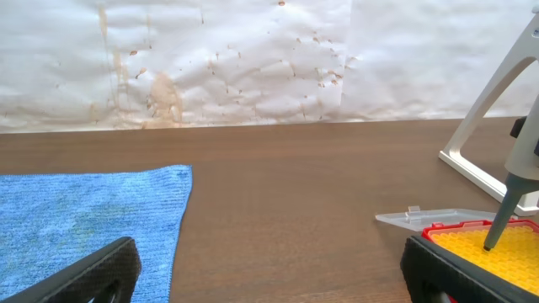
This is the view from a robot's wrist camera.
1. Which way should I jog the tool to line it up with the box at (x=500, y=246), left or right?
Right
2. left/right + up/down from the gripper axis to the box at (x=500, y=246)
0.225 meters right, then 0.128 meters down
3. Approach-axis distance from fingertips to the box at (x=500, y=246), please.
0.142 meters
